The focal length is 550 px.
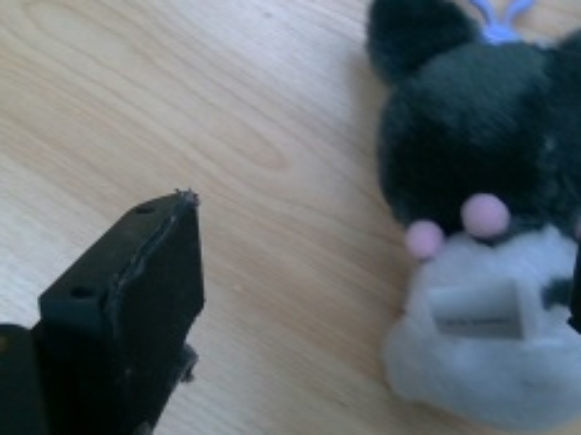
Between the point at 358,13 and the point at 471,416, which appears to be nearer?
the point at 471,416

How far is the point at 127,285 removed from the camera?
0.073m

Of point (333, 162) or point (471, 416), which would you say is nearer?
point (471, 416)

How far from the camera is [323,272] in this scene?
0.560ft

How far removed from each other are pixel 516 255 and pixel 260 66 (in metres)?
0.106

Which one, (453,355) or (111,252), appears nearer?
(111,252)

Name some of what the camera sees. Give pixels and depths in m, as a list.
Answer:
- small plush toy [506,220]: 0.122 m

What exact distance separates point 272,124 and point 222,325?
66mm

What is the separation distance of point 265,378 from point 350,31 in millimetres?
117

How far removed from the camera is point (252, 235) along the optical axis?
0.571ft

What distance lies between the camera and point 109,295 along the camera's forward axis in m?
0.070

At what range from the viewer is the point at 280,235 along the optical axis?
174 mm

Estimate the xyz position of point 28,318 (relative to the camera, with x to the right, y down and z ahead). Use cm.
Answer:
(-7.9, 3.0, 17.4)

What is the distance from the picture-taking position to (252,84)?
0.183 metres

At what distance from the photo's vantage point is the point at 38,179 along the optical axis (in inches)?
7.14

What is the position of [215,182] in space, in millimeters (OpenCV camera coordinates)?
(-24, -11, 178)

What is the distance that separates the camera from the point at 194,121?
0.182 metres

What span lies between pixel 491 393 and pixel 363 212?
7.3 centimetres
